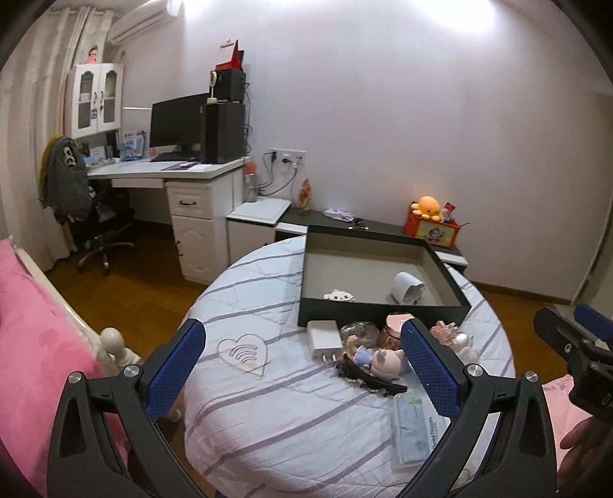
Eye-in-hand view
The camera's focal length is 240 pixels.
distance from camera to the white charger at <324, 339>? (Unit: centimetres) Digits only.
28.7

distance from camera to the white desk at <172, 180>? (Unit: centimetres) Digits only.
109.5

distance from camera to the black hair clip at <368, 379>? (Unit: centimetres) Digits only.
24.2

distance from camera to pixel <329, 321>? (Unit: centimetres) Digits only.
31.6

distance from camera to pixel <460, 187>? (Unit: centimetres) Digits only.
129.9

